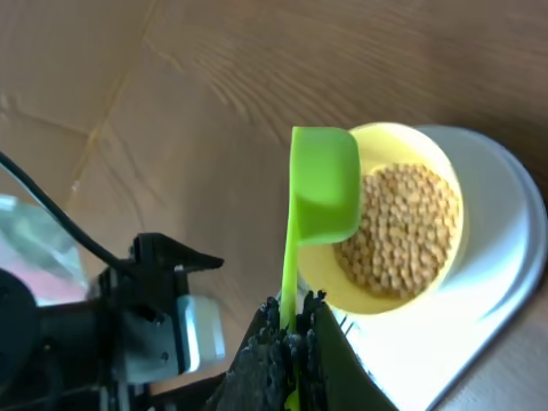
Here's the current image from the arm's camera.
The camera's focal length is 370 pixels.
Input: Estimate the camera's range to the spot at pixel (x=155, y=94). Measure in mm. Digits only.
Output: 691
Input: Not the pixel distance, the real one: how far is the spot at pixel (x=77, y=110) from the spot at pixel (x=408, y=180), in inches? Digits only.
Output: 31.9
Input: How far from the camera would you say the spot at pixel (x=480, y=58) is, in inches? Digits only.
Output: 11.0
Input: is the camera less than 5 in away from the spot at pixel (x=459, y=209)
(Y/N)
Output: N
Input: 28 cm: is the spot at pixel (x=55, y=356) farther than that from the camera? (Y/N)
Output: N
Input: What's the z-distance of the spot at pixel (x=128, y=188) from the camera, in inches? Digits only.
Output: 26.9
